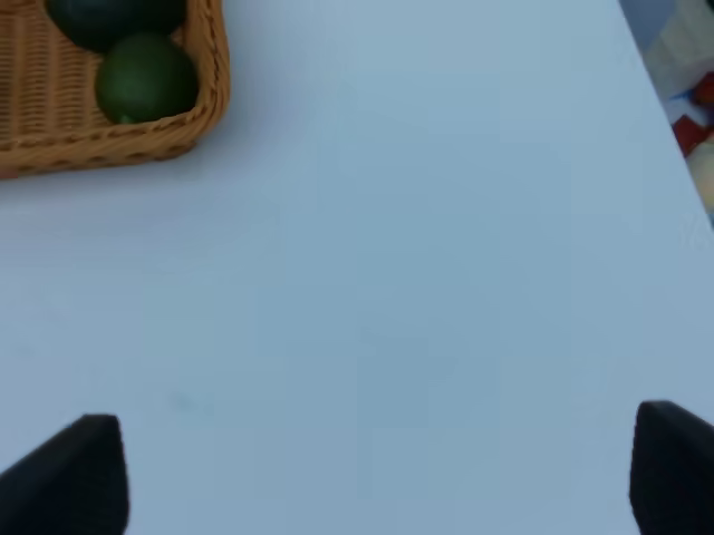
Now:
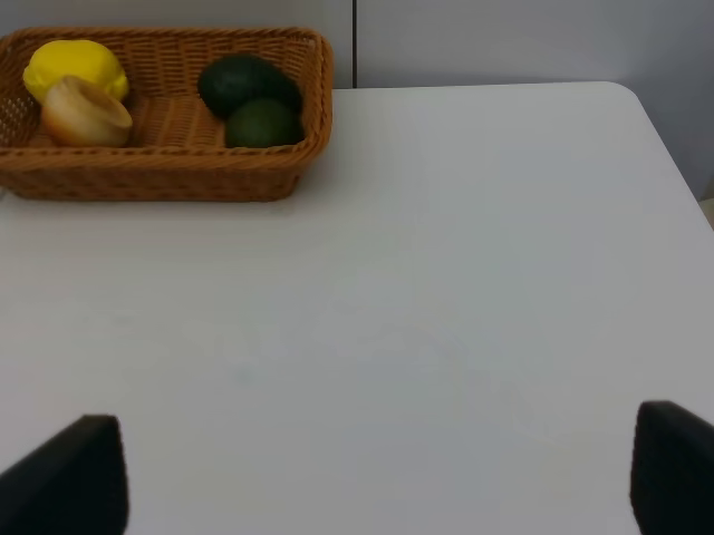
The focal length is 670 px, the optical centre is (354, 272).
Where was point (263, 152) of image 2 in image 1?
[151, 127]
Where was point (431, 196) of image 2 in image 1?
[356, 134]
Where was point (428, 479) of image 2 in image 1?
[388, 498]
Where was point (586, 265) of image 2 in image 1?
[531, 211]
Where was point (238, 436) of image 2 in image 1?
[184, 479]
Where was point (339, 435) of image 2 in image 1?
[292, 461]
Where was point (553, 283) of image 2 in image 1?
[498, 240]
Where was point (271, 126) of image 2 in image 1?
[154, 82]
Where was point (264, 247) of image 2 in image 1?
[174, 229]
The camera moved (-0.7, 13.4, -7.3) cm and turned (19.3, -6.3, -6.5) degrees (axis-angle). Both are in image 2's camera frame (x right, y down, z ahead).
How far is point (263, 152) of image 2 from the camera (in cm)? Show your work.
In image 1: (151, 127)
Lens distortion: small
Corrected for the turn = (151, 127) rotated by (-19.3, 6.3, 6.5) degrees = (237, 339)
Parallax in y = 339 − 152 = 187 px
Pixels from centre = 339 − 272 = 67 px
Depth = (focal length × move down − pixels from centre × move ahead) / parallax = (670 × 13.4 − 67 × (-7.3)) / 187 = (8978 − (-489.1)) / 187 = 9467.1 / 187 = 50.6 cm
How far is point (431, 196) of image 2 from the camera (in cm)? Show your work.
In image 1: (356, 134)
Lens distortion: small
Corrected for the turn = (356, 134) rotated by (-19.3, 6.3, 6.5) degrees = (433, 367)
Parallax in y = 367 − 196 = 171 px
Pixels from centre = 367 − 272 = 95 px
Depth = (focal length × move down − pixels from centre × move ahead) / parallax = (670 × 13.4 − 95 × (-7.3)) / 171 = (8978 − (-693.5)) / 171 = 9671.5 / 171 = 56.6 cm
